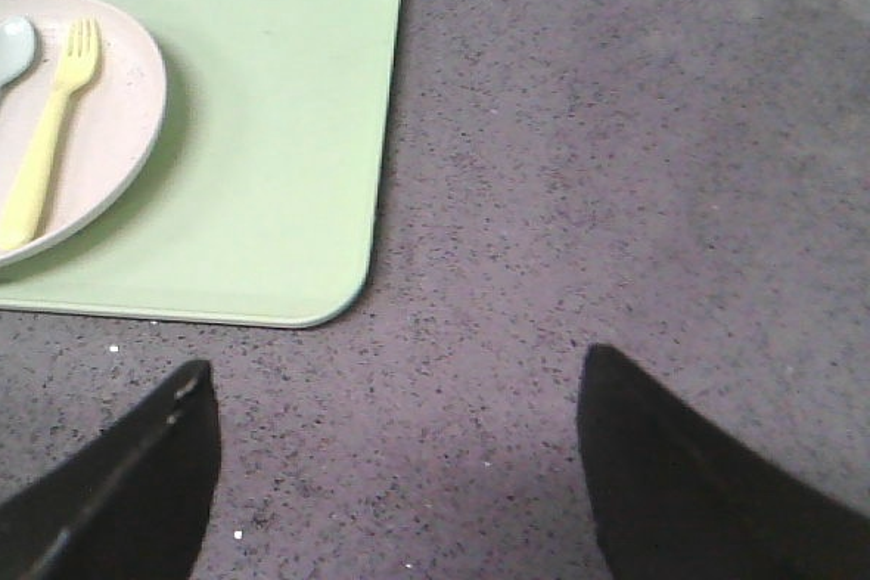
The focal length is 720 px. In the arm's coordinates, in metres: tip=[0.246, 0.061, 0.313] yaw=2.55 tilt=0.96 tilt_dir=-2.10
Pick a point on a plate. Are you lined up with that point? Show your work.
Plate: pixel (114, 118)
Spot straight below the gripper: below the picture
Error right in the picture: about -0.181 m
Error up in the picture: about 0.240 m
Picture right, in the arm's axes = (cos(yaw), sin(yaw)) = (cos(2.55), sin(2.55)) = (-0.830, 0.558)
Picture up, in the arm's axes = (-sin(yaw), cos(yaw)) = (-0.558, -0.830)
Move = error right * picture right + error up * picture up = -0.181 * (-0.830, 0.558) + 0.240 * (-0.558, -0.830) = (0.016, -0.300) m
Goal = tip + move = (0.246, 0.061) + (0.016, -0.300) = (0.262, -0.239) m
Length of the move = sqrt(0.016^2 + (-0.300)^2) = 0.300 m
Lined up (within 0.02 m)? 0.300 >= 0.02, so no
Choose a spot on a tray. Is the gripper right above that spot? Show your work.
Tray: pixel (242, 225)
Spot straight below the gripper: below the picture
Error right in the picture: about -0.104 m
Error up in the picture: about 0.169 m
Picture right, in the arm's axes = (cos(yaw), sin(yaw)) = (cos(2.55), sin(2.55)) = (-0.830, 0.558)
Picture up, in the arm's axes = (-sin(yaw), cos(yaw)) = (-0.558, -0.830)
Move = error right * picture right + error up * picture up = -0.104 * (-0.830, 0.558) + 0.169 * (-0.558, -0.830) = (-0.008, -0.198) m
Goal = tip + move = (0.246, 0.061) + (-0.008, -0.198) = (0.238, -0.137) m
Length of the move = sqrt((-0.008)^2 + (-0.198)^2) = 0.198 m
Lined up (within 0.02 m)? 0.198 >= 0.02, so no
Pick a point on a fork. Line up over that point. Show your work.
Fork: pixel (19, 219)
Spot straight below the gripper: below the picture
Error right in the picture: about -0.214 m
Error up in the picture: about 0.170 m
Picture right, in the arm's axes = (cos(yaw), sin(yaw)) = (cos(2.55), sin(2.55)) = (-0.830, 0.558)
Picture up, in the arm's axes = (-sin(yaw), cos(yaw)) = (-0.558, -0.830)
Move = error right * picture right + error up * picture up = -0.214 * (-0.830, 0.558) + 0.170 * (-0.558, -0.830) = (0.083, -0.261) m
Goal = tip + move = (0.246, 0.061) + (0.083, -0.261) = (0.329, -0.200) m
Length of the move = sqrt(0.083^2 + (-0.261)^2) = 0.274 m
Lined up already (within 0.02 m)? 0.274 >= 0.02, so no
